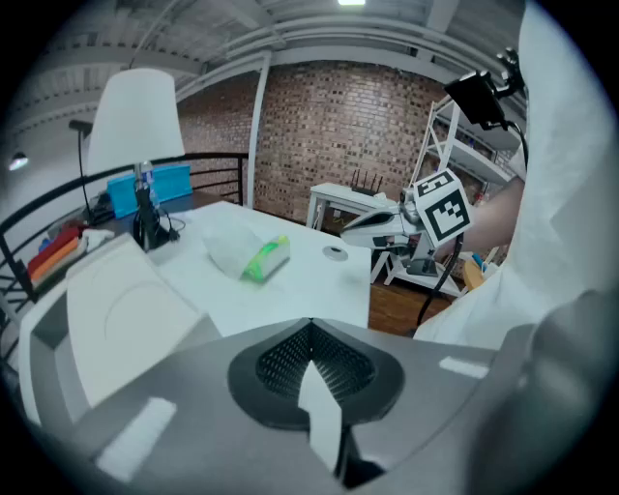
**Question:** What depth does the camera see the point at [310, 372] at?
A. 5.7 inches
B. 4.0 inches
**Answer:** A

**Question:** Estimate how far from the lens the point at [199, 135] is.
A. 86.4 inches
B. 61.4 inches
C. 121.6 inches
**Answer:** A

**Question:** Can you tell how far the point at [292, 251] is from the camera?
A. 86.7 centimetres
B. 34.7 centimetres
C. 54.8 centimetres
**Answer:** B

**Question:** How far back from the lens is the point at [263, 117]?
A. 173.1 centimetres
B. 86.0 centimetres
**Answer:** A

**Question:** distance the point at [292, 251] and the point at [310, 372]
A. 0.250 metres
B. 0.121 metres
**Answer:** A

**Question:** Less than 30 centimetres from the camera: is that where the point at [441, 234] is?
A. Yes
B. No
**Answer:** A

